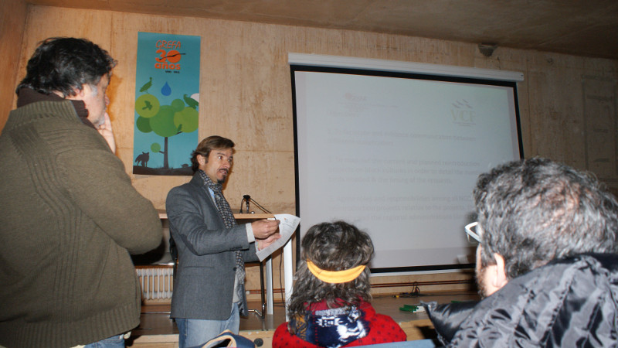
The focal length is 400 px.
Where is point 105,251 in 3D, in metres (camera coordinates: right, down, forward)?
(-0.50, 0.19, 0.98)

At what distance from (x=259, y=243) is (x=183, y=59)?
2274 mm

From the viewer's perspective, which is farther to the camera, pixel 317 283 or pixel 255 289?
pixel 255 289

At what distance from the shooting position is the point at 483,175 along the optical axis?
813 mm

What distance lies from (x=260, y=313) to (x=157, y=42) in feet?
8.44

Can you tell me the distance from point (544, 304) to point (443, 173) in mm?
3625

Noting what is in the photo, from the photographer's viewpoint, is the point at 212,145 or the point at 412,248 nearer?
the point at 212,145

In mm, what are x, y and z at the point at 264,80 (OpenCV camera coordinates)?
(-431, -911, 3883)

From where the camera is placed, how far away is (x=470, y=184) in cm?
415

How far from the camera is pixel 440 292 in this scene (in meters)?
4.04

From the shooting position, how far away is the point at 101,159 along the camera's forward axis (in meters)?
0.93

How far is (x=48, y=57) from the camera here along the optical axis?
41.5 inches

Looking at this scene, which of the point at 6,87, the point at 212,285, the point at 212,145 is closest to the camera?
the point at 212,285

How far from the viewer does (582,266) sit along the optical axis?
1.98ft

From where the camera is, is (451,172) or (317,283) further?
(451,172)

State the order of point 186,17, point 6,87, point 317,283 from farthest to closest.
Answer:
1. point 186,17
2. point 6,87
3. point 317,283

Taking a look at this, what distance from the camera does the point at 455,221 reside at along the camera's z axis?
4.05 m

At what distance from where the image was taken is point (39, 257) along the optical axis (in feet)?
3.00

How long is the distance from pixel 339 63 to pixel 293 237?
5.67 feet

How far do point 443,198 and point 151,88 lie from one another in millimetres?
3005

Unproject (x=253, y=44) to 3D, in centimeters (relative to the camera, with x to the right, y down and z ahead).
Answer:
(-54, -126, 390)

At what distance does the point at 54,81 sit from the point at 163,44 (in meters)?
2.88

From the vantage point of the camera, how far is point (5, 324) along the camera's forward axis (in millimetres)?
942
